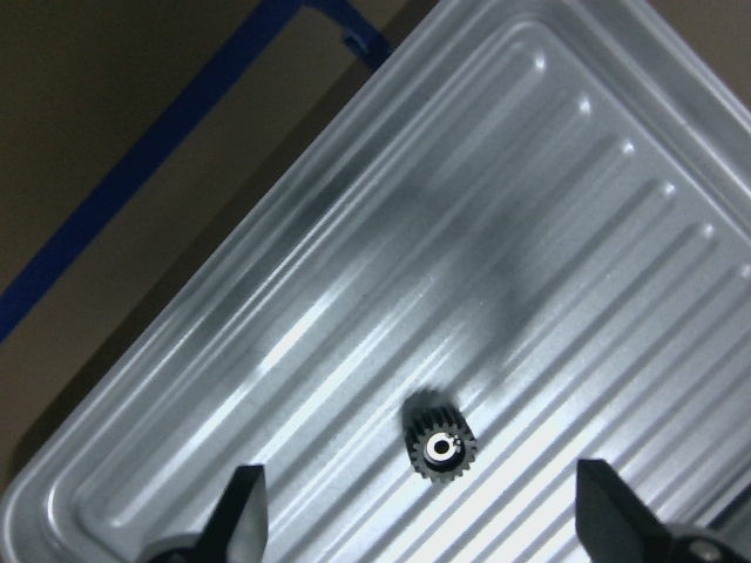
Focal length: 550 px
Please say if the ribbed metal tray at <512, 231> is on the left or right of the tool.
Right
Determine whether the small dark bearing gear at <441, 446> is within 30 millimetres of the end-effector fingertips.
Yep
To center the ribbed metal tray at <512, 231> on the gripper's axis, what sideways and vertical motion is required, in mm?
Right by 31 millimetres / up by 72 millimetres
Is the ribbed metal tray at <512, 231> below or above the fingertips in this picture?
Above
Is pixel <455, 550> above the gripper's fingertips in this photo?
Nope
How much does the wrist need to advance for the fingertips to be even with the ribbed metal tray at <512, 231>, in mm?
21 millimetres
